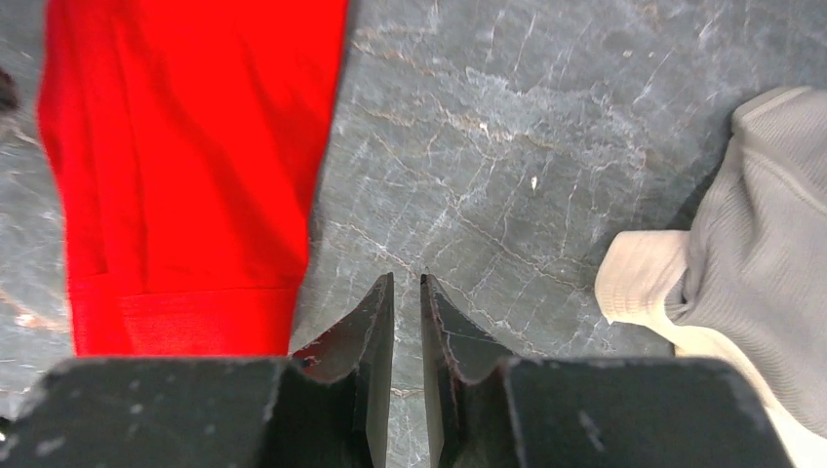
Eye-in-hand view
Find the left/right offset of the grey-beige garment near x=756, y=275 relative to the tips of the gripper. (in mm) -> 136mm to the right.
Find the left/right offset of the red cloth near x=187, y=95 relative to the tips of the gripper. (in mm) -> 83mm to the left.
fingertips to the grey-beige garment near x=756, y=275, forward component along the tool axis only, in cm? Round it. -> Around 1cm to go.
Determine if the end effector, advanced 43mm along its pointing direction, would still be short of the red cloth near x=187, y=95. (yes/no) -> Yes.
